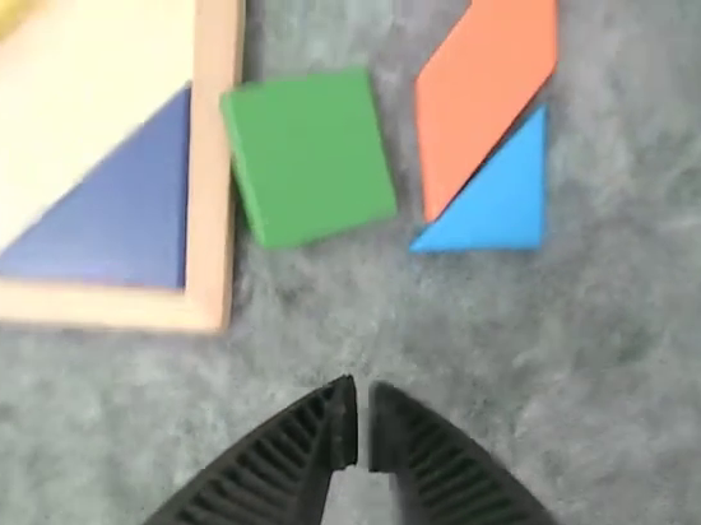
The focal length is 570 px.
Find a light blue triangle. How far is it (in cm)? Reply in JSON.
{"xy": [497, 191], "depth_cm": 14.7}
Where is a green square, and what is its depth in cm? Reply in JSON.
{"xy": [309, 157], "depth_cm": 13.6}
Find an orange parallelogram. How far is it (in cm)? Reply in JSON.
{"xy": [483, 103], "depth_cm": 14.2}
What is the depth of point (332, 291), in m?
0.156
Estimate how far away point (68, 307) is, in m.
0.141
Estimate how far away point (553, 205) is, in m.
0.157
